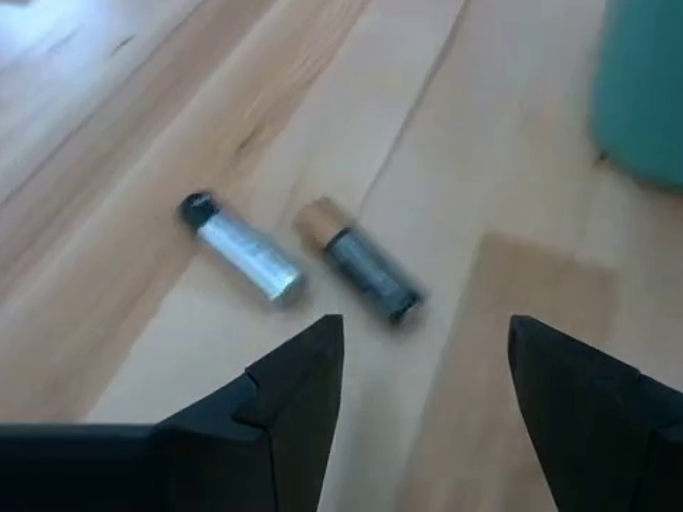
(1) How far would I have to move to get from the silvery battery @ column 236, row 241 to the dark copper-ended battery @ column 360, row 262 in a straight line?
Options: 13.6 cm | 7.4 cm | 4.0 cm
Solution: 4.0 cm
(2) Ignore everything else; how wide is the silvery battery @ column 236, row 241?
Options: 4.4 cm | 2.4 cm | 1.3 cm
Solution: 1.3 cm
(3) Before I go further, how long is the silvery battery @ column 236, row 241?
Options: 2.4 cm | 10.3 cm | 5.0 cm | 21.4 cm
Solution: 5.0 cm
(4) To grasp the dark copper-ended battery @ column 360, row 262, what opening width is needed?
Solution: 1.3 cm
(5) Checking: how far is the silvery battery @ column 236, row 241 from my camera right now?
Options: 30.2 cm | 62.8 cm | 14.5 cm | 130.6 cm
Solution: 14.5 cm
